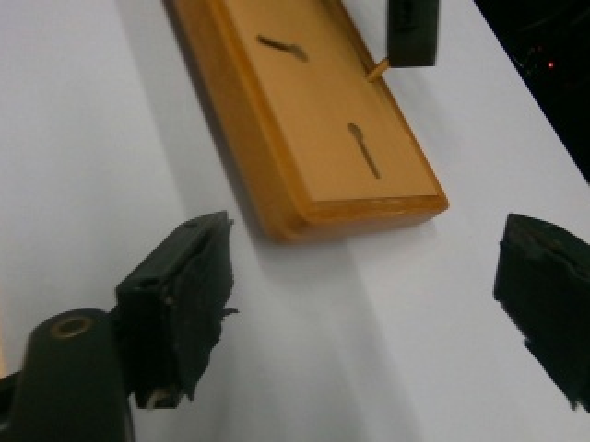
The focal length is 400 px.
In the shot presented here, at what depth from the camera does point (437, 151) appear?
0.275 m

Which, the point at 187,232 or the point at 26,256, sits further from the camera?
the point at 26,256

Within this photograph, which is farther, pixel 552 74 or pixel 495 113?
pixel 552 74

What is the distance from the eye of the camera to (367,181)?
0.185 metres

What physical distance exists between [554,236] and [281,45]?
0.154m

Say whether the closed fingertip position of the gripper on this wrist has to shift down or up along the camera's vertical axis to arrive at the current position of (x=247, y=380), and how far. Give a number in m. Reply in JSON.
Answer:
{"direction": "down", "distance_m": 0.049}

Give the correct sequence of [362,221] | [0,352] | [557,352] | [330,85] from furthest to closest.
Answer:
[330,85]
[362,221]
[0,352]
[557,352]

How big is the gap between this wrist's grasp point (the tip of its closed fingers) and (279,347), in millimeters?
62

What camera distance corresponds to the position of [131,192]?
15.0 cm

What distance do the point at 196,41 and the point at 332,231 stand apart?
10.1 centimetres

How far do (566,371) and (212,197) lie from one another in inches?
5.21

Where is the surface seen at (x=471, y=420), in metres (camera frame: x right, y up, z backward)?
(0.083, -0.094, -0.182)

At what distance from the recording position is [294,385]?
14.7 cm

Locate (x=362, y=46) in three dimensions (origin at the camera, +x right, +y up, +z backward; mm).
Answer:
(41, 107, -243)

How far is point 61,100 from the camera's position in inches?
6.00

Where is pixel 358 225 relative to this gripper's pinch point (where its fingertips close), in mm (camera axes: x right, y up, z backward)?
(11, 4, -61)

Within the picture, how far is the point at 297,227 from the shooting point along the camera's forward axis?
0.147 meters

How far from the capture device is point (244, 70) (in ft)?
0.525

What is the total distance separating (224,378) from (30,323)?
0.194 feet

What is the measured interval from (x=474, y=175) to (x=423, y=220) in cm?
10.5

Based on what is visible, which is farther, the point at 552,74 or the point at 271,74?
the point at 552,74

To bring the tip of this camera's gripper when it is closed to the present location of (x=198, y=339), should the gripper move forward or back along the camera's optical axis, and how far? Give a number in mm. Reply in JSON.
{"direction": "back", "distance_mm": 37}

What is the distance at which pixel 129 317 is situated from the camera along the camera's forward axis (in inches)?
2.51

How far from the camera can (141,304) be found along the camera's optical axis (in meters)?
0.063

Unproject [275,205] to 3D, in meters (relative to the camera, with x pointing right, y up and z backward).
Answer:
(-0.007, 0.006, -0.149)

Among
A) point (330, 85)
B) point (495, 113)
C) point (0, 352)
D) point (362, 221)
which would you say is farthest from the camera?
point (495, 113)

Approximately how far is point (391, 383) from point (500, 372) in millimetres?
79
